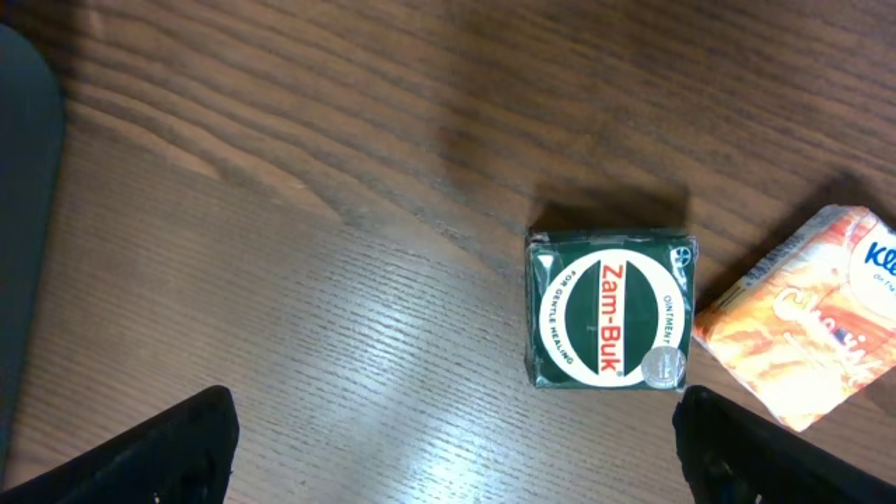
**Question:** If the green Zam-Buk tin @ x=608, y=279 were dragged vertically to the bottom of the photo, would the bottom-right quarter contain it?
**Answer:** Yes.

**Question:** If the image were mirrored left to right before planning, on which side, right or left, would the green Zam-Buk tin @ x=608, y=279 appear?
**Answer:** Left.

